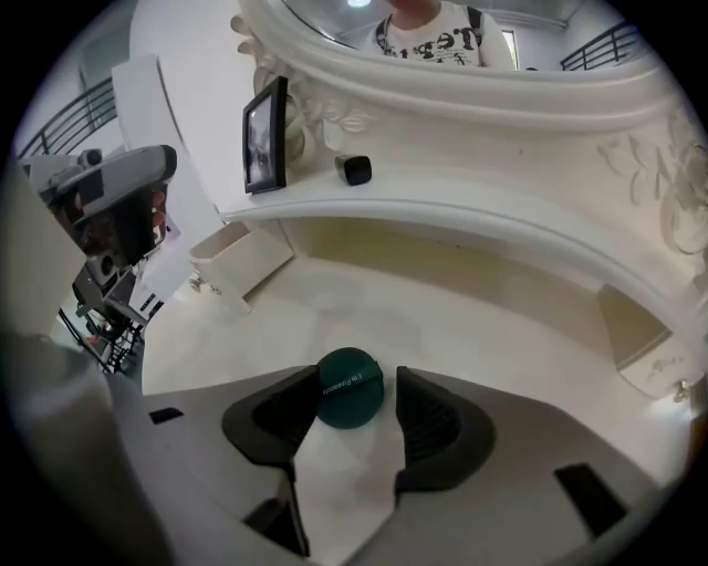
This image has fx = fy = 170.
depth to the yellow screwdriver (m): Yellow screwdriver not found.
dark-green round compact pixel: (x=350, y=387)
